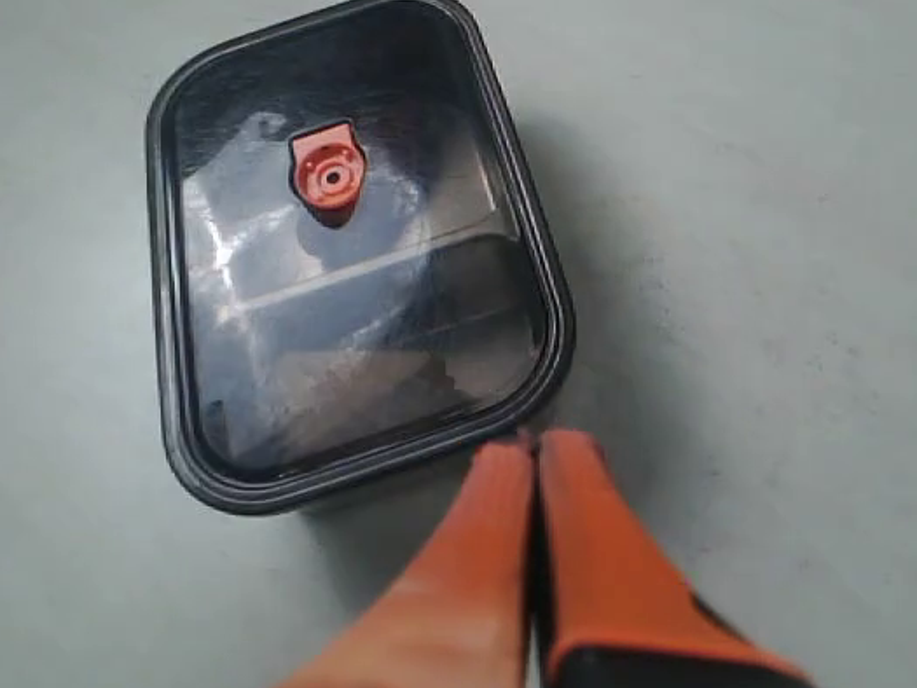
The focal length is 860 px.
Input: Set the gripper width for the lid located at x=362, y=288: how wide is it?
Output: 15.0 cm
